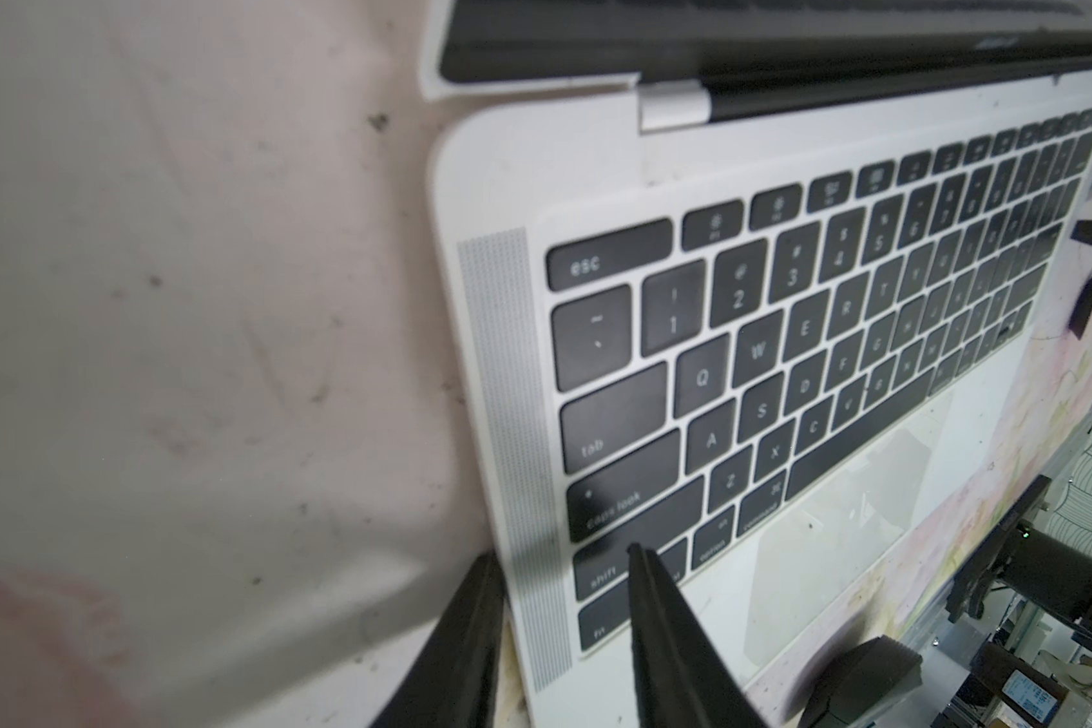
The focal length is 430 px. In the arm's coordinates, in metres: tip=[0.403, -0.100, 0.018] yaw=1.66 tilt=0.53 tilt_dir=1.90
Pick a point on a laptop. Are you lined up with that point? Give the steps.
Laptop: at (760, 198)
Where the gripper would land: (566, 576)
Gap right in the picture: about 0.042 m
Gap up in the picture: about 0.074 m
Picture right, in the arm's axes = (cos(yaw), sin(yaw)) = (cos(1.66), sin(1.66)) = (-0.089, 0.996)
Picture up, in the arm's axes = (-sin(yaw), cos(yaw)) = (-0.996, -0.089)
Move = gap right * picture right + gap up * picture up = 0.042 * (-0.089, 0.996) + 0.074 * (-0.996, -0.089) = (-0.077, 0.035) m
Goal = tip + move = (0.403, -0.100) + (-0.077, 0.035) = (0.326, -0.065) m
Distance to move = sqrt((-0.077)^2 + 0.035^2) = 0.085 m
Lined up (within 0.02 m)? 0.085 >= 0.02, so no
